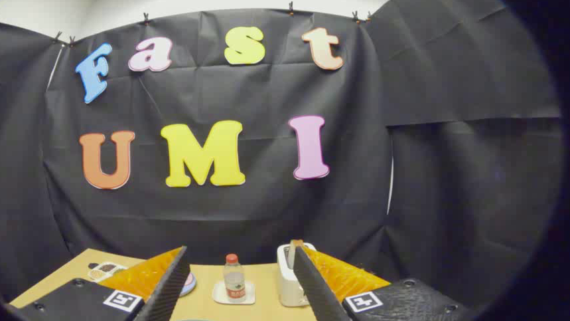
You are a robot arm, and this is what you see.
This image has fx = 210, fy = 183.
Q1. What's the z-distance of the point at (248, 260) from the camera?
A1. 87.7cm

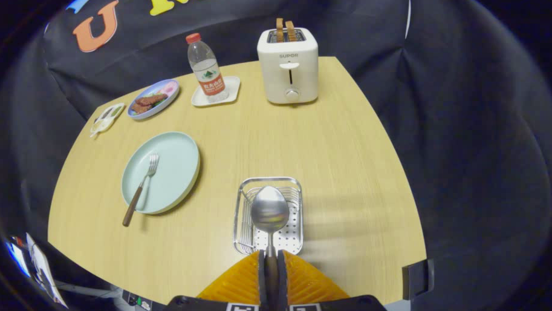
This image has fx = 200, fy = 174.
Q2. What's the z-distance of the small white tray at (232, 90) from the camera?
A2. 51.7cm

